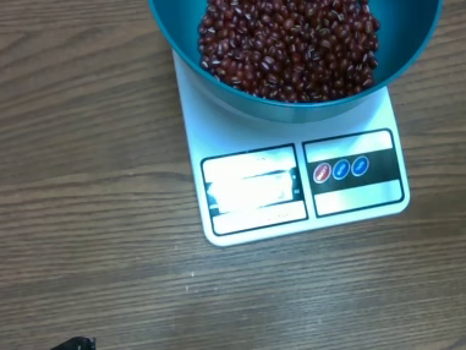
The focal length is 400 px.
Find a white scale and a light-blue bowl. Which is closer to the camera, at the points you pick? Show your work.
White scale: at (294, 178), depth: about 28.7 cm
Light-blue bowl: at (407, 17), depth: about 25.6 cm
Depths: 25.6 < 28.7
Closer to the camera: light-blue bowl
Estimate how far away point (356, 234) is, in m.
0.303
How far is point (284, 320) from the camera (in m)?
0.288
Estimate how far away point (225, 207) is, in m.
0.280
